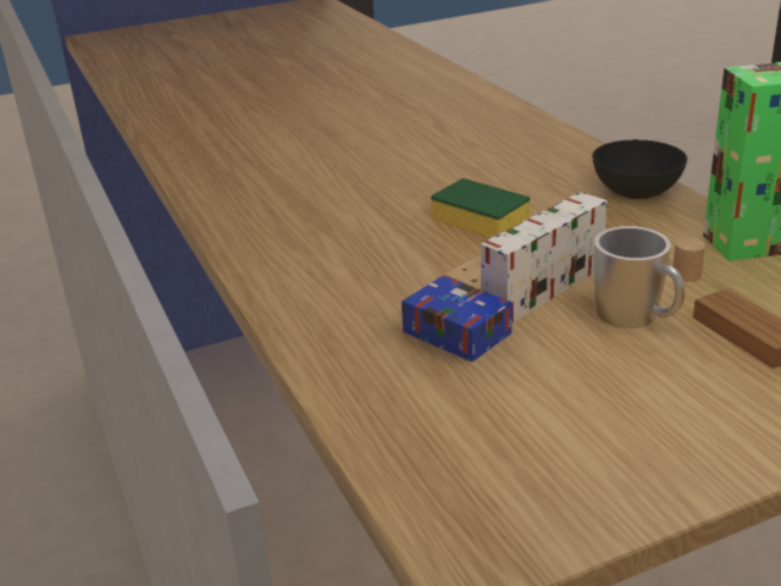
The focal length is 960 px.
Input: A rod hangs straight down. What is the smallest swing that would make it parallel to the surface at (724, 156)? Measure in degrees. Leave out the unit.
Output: 0
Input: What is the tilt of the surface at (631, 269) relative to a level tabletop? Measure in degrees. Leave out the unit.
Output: 89
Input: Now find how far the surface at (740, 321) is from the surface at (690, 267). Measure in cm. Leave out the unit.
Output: 13.1
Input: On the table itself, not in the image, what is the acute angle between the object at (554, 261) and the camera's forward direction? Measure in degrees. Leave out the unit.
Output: 48
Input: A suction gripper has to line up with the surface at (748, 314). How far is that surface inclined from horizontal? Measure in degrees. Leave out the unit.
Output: 0
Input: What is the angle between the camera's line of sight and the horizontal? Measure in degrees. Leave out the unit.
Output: 30
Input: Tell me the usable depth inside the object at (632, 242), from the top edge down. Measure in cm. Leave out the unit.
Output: 8.1
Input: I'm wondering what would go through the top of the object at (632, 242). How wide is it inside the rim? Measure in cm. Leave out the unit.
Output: 7.1
